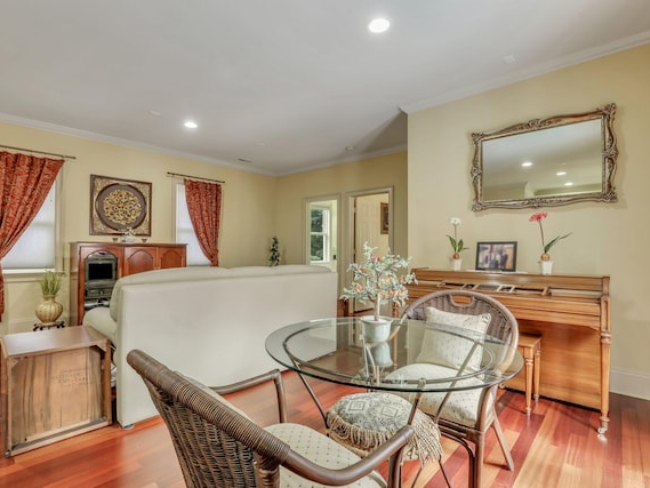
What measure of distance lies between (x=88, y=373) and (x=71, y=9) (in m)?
2.42

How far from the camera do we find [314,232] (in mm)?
6959

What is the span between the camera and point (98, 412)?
2.08 metres

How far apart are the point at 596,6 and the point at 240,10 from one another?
7.76 feet

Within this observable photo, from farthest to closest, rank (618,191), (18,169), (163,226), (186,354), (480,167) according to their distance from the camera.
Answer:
1. (163,226)
2. (18,169)
3. (480,167)
4. (618,191)
5. (186,354)

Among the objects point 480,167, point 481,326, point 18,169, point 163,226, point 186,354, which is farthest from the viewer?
point 163,226

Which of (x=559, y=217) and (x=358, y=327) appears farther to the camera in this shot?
(x=559, y=217)

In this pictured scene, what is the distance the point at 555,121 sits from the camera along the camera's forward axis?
9.87 feet

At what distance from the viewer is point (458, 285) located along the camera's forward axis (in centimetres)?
303

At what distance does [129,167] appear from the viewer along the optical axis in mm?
5077

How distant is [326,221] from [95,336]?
5.50m

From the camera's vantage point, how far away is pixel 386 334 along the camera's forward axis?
1.76m

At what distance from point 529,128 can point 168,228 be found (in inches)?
200

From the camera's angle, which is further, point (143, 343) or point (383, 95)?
point (383, 95)

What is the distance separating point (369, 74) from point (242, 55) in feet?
3.79

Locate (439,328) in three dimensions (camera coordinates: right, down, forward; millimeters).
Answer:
(663, 494, 2021)

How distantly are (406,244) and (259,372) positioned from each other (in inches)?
128

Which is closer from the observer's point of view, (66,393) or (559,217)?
(66,393)

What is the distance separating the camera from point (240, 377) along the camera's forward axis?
2.67 m

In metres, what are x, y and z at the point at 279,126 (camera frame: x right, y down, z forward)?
(-0.62, -1.57, 4.51)

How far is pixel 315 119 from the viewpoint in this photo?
4288 mm

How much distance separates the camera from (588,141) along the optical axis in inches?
113

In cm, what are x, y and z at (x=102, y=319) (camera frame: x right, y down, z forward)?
(-158, 53, 232)
